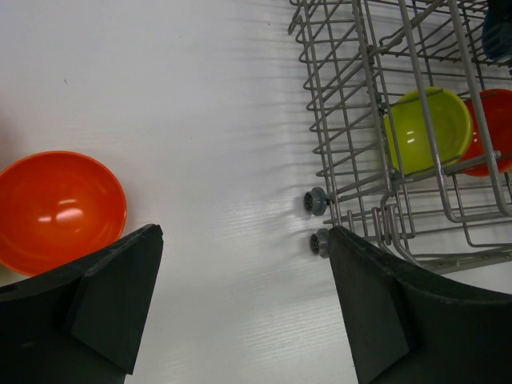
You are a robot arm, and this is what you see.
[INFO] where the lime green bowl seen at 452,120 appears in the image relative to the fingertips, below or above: above
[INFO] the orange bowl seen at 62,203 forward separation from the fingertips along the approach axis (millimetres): 107
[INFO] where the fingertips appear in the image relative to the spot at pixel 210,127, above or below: below
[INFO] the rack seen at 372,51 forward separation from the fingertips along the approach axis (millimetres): 206
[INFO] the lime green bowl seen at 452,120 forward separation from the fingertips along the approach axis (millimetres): 217
